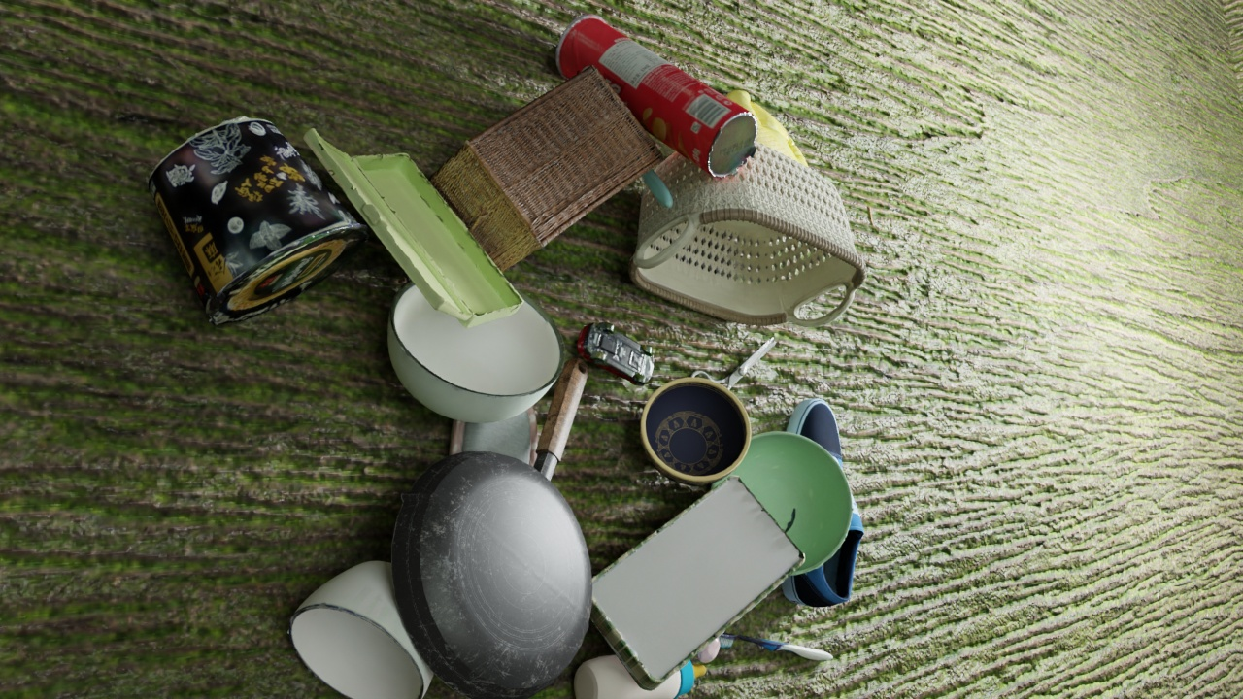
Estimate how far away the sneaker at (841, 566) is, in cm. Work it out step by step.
Edge pixels: (822, 399), (817, 606)
Actual span across the view ≈ 23.8 cm
Span in pixels = sqrt((822 - 817)^2 + (606 - 399)^2) = 207 px
Focal length ≈ 890 px
Distance from the camera = focal length * actual span / span in pixels = 890 * 23.8 / 207 = 102.3 cm
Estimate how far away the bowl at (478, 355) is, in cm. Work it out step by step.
Edge pixels: (388, 352), (563, 352)
Actual span across the view ≈ 15.2 cm
Span in pixels = 563 - 388 = 175 px
Distance from the camera = focal length * actual span / span in pixels = 890 * 15.2 / 175 = 77.3 cm
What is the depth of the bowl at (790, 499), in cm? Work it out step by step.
Edge pixels: (757, 434), (835, 553)
Actual span across the view ≈ 15.4 cm
Span in pixels = sqrt((835 - 757)^2 + (553 - 434)^2) = 142 px
Distance from the camera = focal length * actual span / span in pixels = 890 * 15.4 / 142 = 96.5 cm
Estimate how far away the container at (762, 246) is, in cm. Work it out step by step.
Edge pixels: (629, 270), (865, 272)
Actual span across the view ≈ 25.4 cm
Span in pixels = sqrt((865 - 629)^2 + (272 - 270)^2) = 236 px
Distance from the camera = focal length * actual span / span in pixels = 890 * 25.4 / 236 = 95.8 cm
